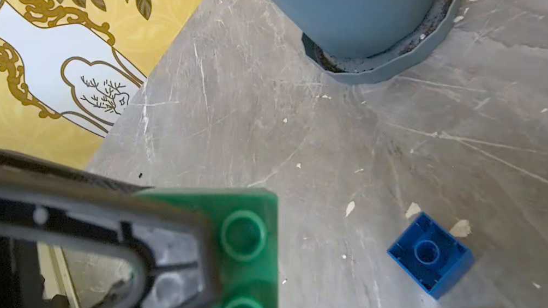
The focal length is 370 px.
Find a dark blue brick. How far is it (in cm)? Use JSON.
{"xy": [426, 250], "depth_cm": 20.8}
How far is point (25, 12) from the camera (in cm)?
48.6
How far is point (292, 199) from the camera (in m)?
0.300
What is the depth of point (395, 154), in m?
0.267
